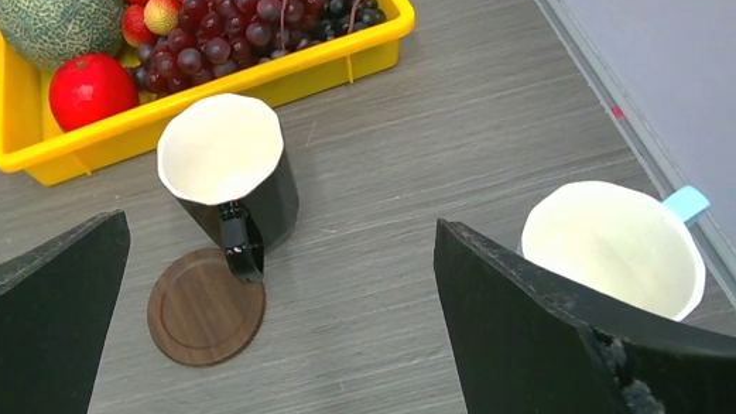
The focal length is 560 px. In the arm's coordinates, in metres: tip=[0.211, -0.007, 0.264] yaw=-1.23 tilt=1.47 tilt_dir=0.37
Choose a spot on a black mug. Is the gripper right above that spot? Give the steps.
Black mug: pixel (223, 166)
Going straight down, the gripper lands at: (362, 408)
Error right in the image ≈ -0.074 m
Error up in the image ≈ 0.133 m
Image right, in the arm's axes = (cos(yaw), sin(yaw)) = (cos(-1.23), sin(-1.23)) = (0.334, -0.942)
Image up, in the arm's axes = (-sin(yaw), cos(yaw)) = (0.942, 0.334)
Move = error right × image right + error up × image up = -0.074 × (0.334, -0.942) + 0.133 × (0.942, 0.334) = (0.101, 0.114) m
New position = tip + move = (0.211, -0.007) + (0.101, 0.114) = (0.312, 0.107) m
Distance to move = √(0.101² + 0.114²) = 0.152 m
Lined up (within 0.02 m)? 0.152 ≥ 0.02, so no
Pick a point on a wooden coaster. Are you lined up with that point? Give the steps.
Wooden coaster: pixel (205, 314)
Going straight down, the gripper lands at: (362, 408)
Error right in the image ≈ -0.109 m
Error up in the image ≈ 0.065 m
Image right, in the arm's axes = (cos(yaw), sin(yaw)) = (cos(-1.23), sin(-1.23)) = (0.334, -0.942)
Image up, in the arm's axes = (-sin(yaw), cos(yaw)) = (0.942, 0.334)
Move = error right × image right + error up × image up = -0.109 × (0.334, -0.942) + 0.065 × (0.942, 0.334) = (0.025, 0.124) m
New position = tip + move = (0.211, -0.007) + (0.025, 0.124) = (0.236, 0.117) m
Distance to move = √(0.025² + 0.124²) = 0.126 m
Lined up (within 0.02 m)? 0.126 ≥ 0.02, so no
